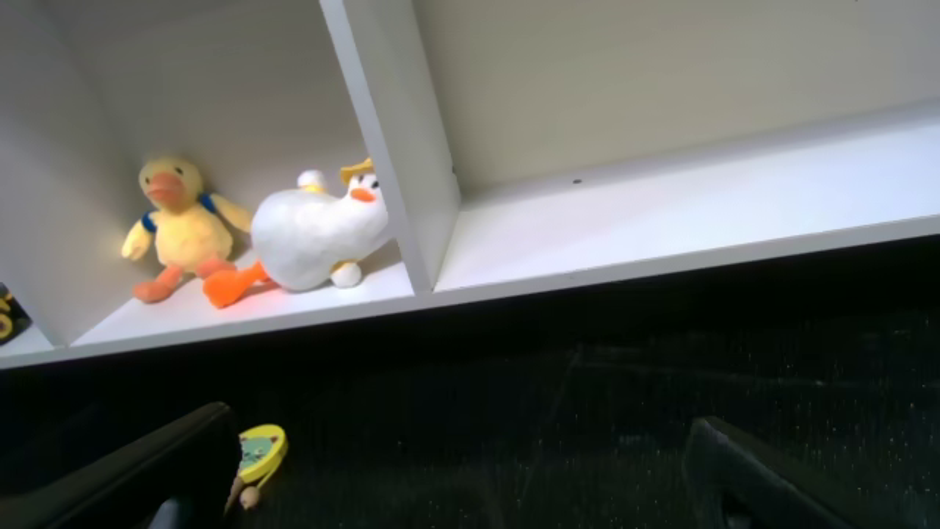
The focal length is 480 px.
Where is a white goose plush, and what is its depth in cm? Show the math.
Position in the image: (317, 232)
Edges: (283, 191), (303, 290)
Apparent size = √((303 - 283)² + (290 - 191)²) = 101 px
True size ≈ 7.5 cm
Distance = focal length × true size / apparent size = 480 × 7.5 / 101 = 35.6 cm
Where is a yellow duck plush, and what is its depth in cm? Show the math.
Position in the image: (184, 225)
Edges: (174, 290), (200, 176)
Apparent size = √((200 - 174)² + (290 - 176)²) = 117 px
True size ≈ 10.9 cm
Distance = focal length × true size / apparent size = 480 × 10.9 / 117 = 44.7 cm
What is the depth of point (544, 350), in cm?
38.0
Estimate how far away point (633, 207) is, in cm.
36.7
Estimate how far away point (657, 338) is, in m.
0.359
